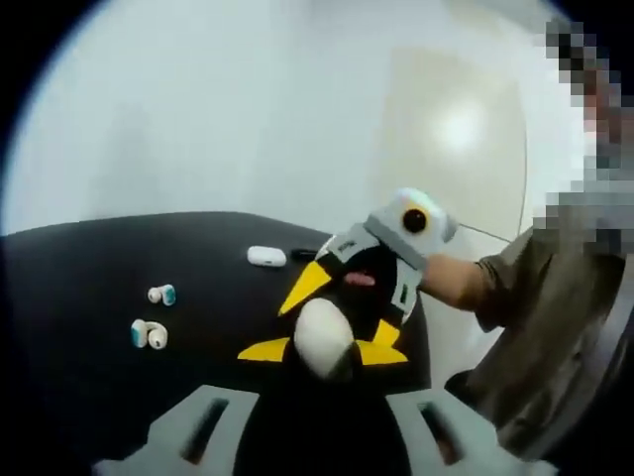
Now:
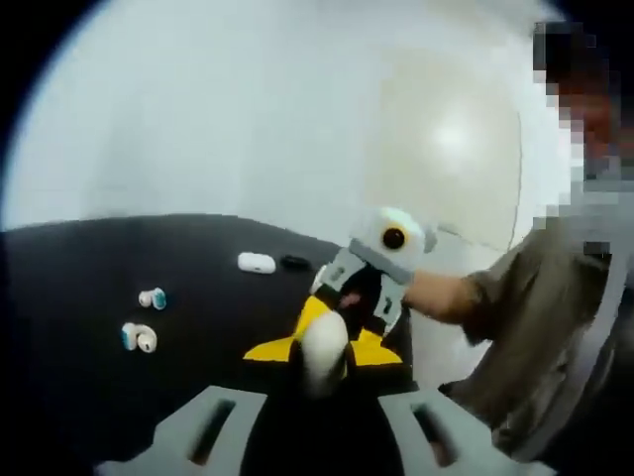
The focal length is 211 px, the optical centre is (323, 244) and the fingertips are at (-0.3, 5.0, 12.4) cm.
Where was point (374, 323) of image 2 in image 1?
[391, 311]
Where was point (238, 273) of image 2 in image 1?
[248, 266]
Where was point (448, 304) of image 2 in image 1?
[462, 289]
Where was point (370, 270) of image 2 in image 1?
[385, 251]
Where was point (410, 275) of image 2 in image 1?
[426, 260]
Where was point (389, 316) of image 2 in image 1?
[406, 305]
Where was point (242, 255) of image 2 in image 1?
[252, 249]
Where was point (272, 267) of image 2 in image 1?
[283, 260]
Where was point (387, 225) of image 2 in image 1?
[408, 206]
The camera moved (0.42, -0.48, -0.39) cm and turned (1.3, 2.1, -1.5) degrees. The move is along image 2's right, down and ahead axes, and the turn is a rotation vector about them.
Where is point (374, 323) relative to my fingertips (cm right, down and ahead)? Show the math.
Match in image 1: (391, 311)
Lens distortion: small
Corrected for the turn = (391, 311) rotated by (-1.3, -2.1, 1.5) degrees = (381, 317)
Disparity in x = 381 − 374 = 7 px, too small to triangulate
Depth ≈ 17.2 cm
Right of the camera ≈ 4.5 cm
Down from the camera ≈ 7.0 cm
Offset = (right, down, depth) − fingertips = (4.5, 7.0, 17.2) − (-0.3, 5.0, 12.4) = (4.8, 2.0, 4.8) cm
Is that point where the fingertips would close? no
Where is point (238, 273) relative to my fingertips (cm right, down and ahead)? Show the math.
Match in image 1: (248, 266)
Lens distortion: small
Corrected for the turn = (248, 266) rotated by (-1.3, -2.1, 1.5) degrees = (238, 269)
Disparity in y = 269 − 273 = -4 px, too small to triangulate
Depth ≈ 28.0 cm
Right of the camera ≈ -12.1 cm
Down from the camera ≈ 4.1 cm
Offset = (right, down, depth) − fingertips = (-12.1, 4.1, 28.0) − (-0.3, 5.0, 12.4) = (-11.8, -0.9, 15.6) cm
Is that point where the fingertips would close? no
